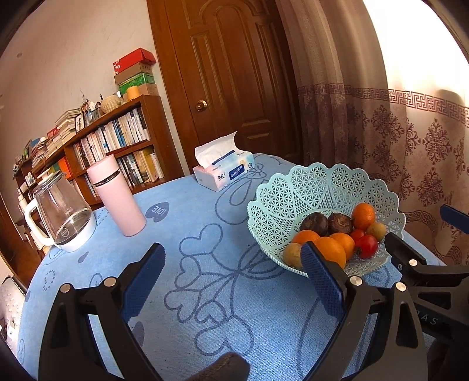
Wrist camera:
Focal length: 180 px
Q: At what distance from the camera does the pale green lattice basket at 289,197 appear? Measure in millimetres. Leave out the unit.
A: 289
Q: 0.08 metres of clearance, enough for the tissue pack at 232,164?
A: Nope.
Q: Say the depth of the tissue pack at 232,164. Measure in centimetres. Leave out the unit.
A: 40.8
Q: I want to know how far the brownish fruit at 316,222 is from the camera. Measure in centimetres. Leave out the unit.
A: 21.1
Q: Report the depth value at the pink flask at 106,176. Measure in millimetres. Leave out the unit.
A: 264
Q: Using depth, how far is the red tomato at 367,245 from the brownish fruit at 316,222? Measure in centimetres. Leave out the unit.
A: 7.4
